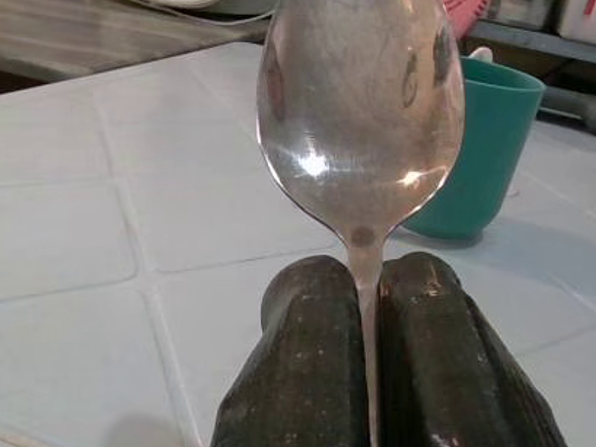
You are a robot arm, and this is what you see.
How much distance lies between the spot at (115, 437) and the spot at (38, 261), point to point?
[1] 11.1 cm
[2] 24.5 cm
[1]
Please report the distance between the lens and the spot at (287, 325).
[1] 3.4 cm
[2] 7.1 cm
[2]
Which lies at the greater depth: the spot at (115, 437) or the spot at (38, 261)?
[1] the spot at (115, 437)
[2] the spot at (38, 261)
[2]
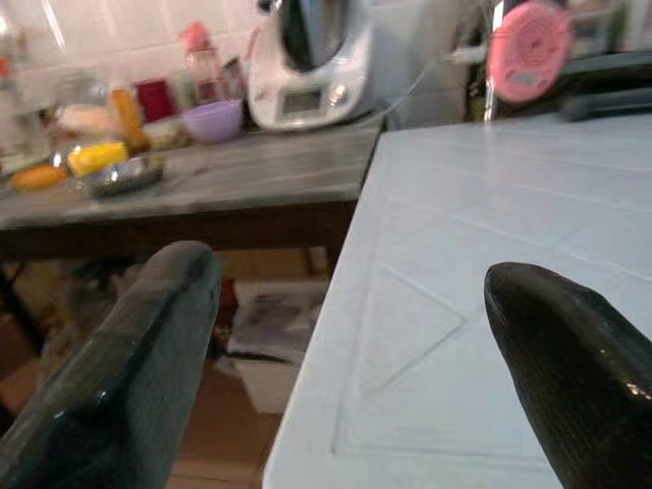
How much distance lies between the spot at (491, 214) and the spot at (363, 444), point to point?
[1] 27.6 cm
[2] 17.4 cm
[3] 69.5 cm
[4] 43.8 cm
[1]
Please report the distance between the lens and the spot at (455, 257).
[1] 65.6 cm
[2] 32.6 cm
[2]
Which lies at the greater depth: the spot at (491, 214) or the spot at (282, 325)?
[1] the spot at (491, 214)
[2] the spot at (282, 325)
[2]
